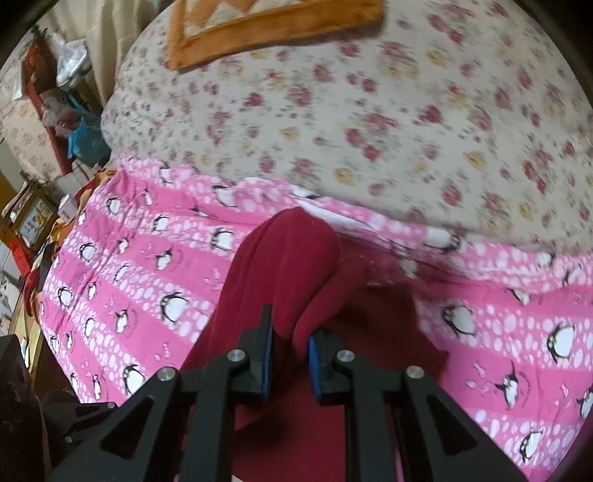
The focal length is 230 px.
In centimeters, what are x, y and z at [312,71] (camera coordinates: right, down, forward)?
(3.6, -25.3, 24.0)

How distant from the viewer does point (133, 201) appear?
477 millimetres

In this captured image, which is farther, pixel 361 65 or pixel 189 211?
pixel 189 211

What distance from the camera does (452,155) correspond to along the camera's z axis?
0.20m

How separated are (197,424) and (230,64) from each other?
422mm

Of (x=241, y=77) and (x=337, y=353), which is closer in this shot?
(x=337, y=353)

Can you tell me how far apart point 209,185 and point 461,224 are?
37.0 centimetres

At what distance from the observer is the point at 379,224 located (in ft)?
0.84

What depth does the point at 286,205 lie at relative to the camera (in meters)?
0.31

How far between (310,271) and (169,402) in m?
0.08

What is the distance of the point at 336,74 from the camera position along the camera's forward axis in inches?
9.09

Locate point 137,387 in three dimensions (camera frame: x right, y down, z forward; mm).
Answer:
(-212, 190, 229)

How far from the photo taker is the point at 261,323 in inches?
3.83

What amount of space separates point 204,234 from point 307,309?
34.3cm

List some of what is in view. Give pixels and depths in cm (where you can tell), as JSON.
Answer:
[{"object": "orange-edged mat", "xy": [267, 26]}, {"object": "pink blanket", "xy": [129, 278], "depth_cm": 35.6}, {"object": "cream floral bedsheet", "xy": [370, 111], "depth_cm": 23.4}]

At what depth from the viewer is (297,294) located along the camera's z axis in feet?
0.34

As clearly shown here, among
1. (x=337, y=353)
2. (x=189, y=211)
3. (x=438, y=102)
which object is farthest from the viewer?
(x=189, y=211)

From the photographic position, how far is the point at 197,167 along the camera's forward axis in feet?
1.28
